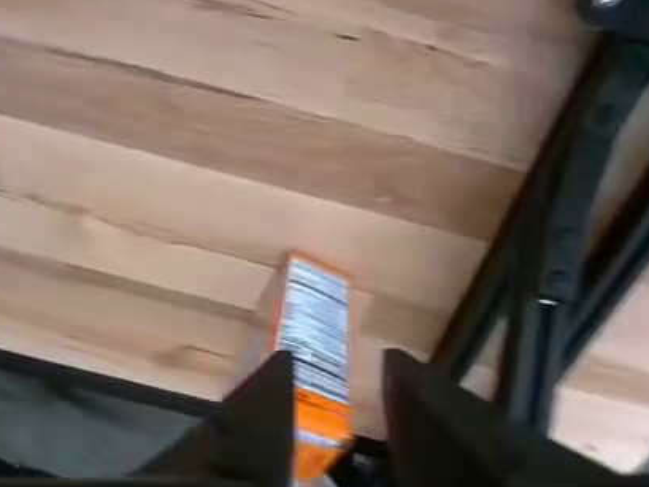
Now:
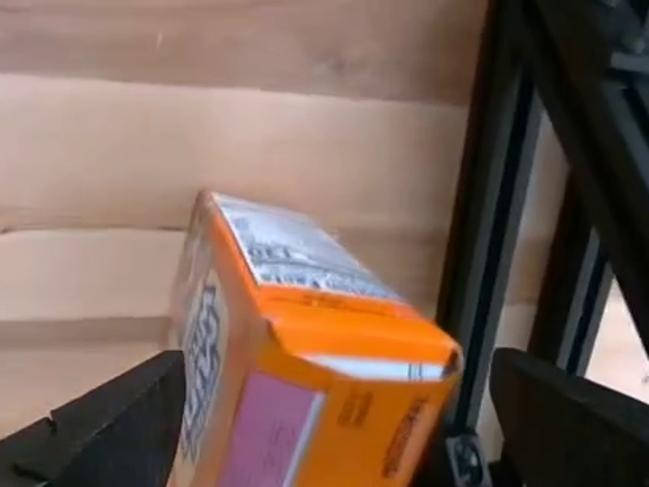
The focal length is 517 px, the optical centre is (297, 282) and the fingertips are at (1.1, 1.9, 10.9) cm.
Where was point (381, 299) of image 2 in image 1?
[330, 395]
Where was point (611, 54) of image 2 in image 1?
[541, 288]
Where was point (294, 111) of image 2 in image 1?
[363, 220]
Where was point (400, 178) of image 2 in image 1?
[425, 274]
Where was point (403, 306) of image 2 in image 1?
[339, 402]
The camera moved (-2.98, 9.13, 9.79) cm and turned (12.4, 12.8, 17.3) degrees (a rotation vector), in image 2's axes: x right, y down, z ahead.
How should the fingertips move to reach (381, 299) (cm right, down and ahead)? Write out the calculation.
Same point in image 1: (330, 395)
Lens distortion: small
Without the rotation = (330, 395) rotated by (-12.4, -12.8, -17.3) degrees = (266, 521)
Parallax in y = 521 - 299 = 222 px
Pixels from centre = 521 - 282 = 239 px
Depth = (focal length * move down - pixels from centre * move ahead) / parallax = (517 * 9.13 - 239 * 9.79) / 222 = (4720.21 - 2339.81) / 222 = 2380.4 / 222 = 10.7 cm
Right of the camera = (x - centre x) * depth / focal length = (381 - 297) * 10.7 / 517 = 1.7 cm
Down from the camera = (y - centre y) * depth / focal length = (299 - 282) * 10.7 / 517 = 0.4 cm
Offset = (right, down, depth) - fingertips = (1.7, 0.4, 10.7) - (1.1, 1.9, 10.9) = (0.6, -1.5, -0.2) cm
If I closed now, would that point be between the fingertips? maybe
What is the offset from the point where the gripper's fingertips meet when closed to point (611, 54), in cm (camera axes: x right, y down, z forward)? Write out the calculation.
Same point in image 1: (541, 288)
Lens distortion: small
Without the rotation = (541, 288) rotated by (-12.4, -12.8, -17.3) degrees = (422, 343)
Parallax in y = 343 - 54 = 289 px
Pixels from centre = 343 - 282 = 61 px
Depth = (focal length * move down - pixels from centre * move ahead) / parallax = (517 * 9.13 - 61 * 9.79) / 289 = (4720.21 - 597.19) / 289 = 4123.02 / 289 = 14.3 cm
Right of the camera = (x - centre x) * depth / focal length = (611 - 297) * 14.3 / 517 = 8.7 cm
Down from the camera = (y - centre y) * depth / focal length = (54 - 282) * 14.3 / 517 = -6.3 cm
Offset = (right, down, depth) - fingertips = (8.7, -6.3, 14.3) - (1.1, 1.9, 10.9) = (7.6, -8.2, 3.4) cm
If I closed now, would that point be between the fingertips? no
